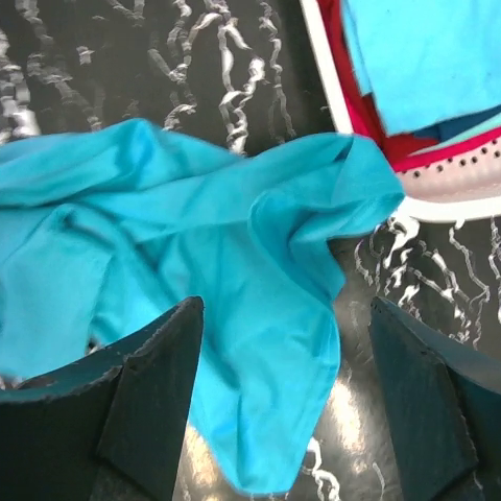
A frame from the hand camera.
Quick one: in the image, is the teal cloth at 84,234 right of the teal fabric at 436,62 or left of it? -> left
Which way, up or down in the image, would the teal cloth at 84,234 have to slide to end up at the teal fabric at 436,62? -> up
